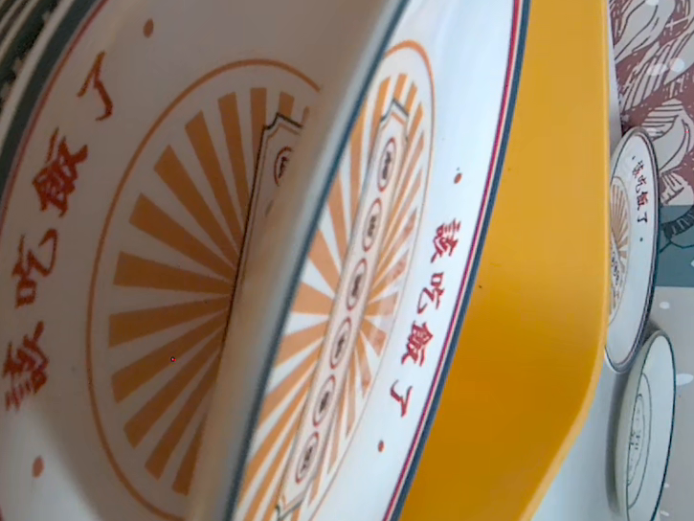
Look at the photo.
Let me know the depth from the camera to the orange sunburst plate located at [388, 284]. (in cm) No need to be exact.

20cm

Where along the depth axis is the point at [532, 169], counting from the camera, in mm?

297mm

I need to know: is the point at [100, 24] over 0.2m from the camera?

no

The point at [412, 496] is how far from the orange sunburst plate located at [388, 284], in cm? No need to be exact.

9cm

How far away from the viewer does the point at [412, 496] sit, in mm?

246mm

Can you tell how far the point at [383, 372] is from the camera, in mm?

209mm

